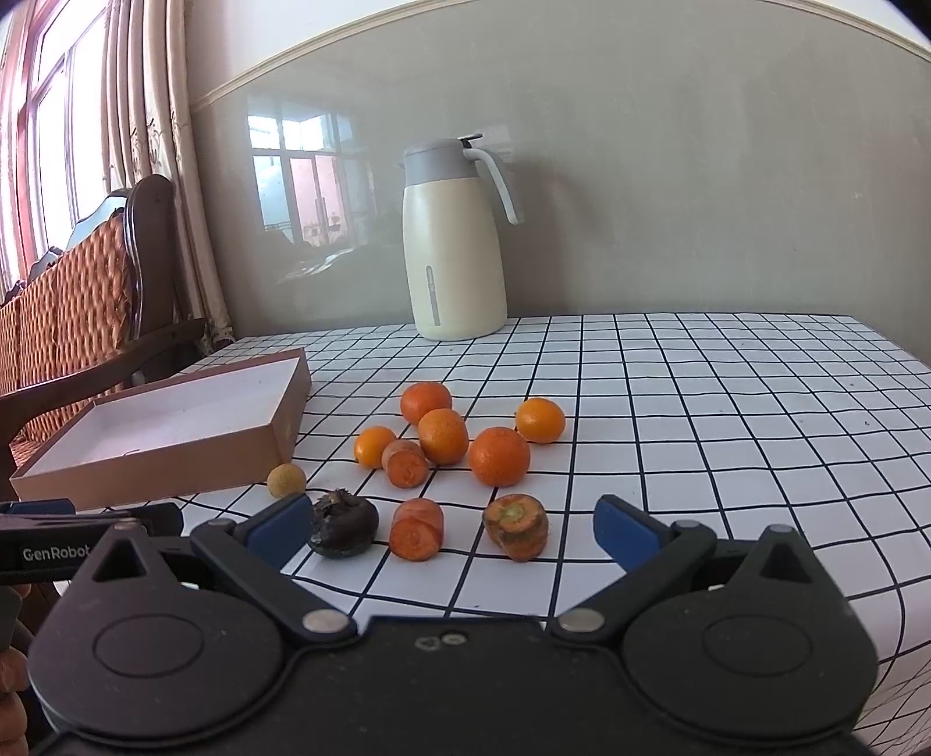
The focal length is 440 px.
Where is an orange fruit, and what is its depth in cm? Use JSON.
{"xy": [499, 455], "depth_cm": 26.3}
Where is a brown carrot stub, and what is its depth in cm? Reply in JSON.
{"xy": [415, 539], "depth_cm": 21.6}
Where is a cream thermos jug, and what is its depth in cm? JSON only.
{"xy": [451, 234], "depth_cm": 52.2}
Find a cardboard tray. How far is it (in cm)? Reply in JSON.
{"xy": [176, 429], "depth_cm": 42.3}
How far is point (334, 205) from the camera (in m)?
0.688
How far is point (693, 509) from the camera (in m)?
0.218
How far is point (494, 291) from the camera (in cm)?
56.6
